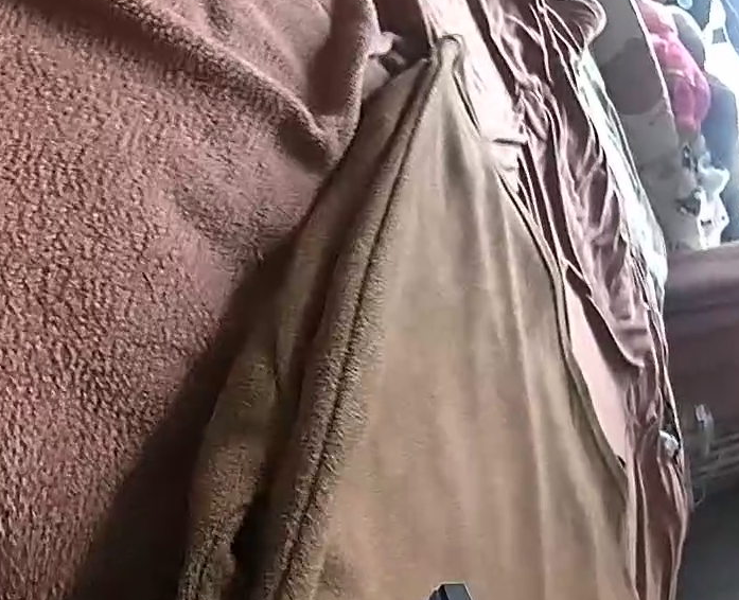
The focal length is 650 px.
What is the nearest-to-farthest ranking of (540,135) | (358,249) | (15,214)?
(15,214) → (358,249) → (540,135)

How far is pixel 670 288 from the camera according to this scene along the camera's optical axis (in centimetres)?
176.7

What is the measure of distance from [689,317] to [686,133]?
1.787 feet

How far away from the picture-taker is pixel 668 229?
180.2 cm

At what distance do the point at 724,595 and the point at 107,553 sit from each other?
6.959 feet

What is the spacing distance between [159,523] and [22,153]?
0.08 metres

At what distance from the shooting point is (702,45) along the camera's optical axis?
175.8 centimetres

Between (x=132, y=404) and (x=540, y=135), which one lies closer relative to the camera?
(x=132, y=404)

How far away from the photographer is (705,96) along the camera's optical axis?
1.70 m

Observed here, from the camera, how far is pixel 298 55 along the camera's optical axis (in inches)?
8.52

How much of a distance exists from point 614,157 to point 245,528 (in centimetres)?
132.3

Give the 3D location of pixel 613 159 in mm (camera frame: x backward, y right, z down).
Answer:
(-1231, 486, -296)

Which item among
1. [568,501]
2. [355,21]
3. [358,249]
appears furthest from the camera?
[568,501]

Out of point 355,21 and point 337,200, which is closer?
point 337,200

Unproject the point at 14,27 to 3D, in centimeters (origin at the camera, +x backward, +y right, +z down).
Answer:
(-10.7, -6.7, -5.7)

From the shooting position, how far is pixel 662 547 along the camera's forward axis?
829 mm

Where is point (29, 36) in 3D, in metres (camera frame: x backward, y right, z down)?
(-0.111, -0.065, -0.056)

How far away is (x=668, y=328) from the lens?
1.84 metres

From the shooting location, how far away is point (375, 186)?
195mm

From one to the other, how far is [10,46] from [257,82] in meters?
0.08

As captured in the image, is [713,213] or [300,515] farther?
[713,213]

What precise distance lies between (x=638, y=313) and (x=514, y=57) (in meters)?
0.40

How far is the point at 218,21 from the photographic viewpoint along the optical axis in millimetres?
179
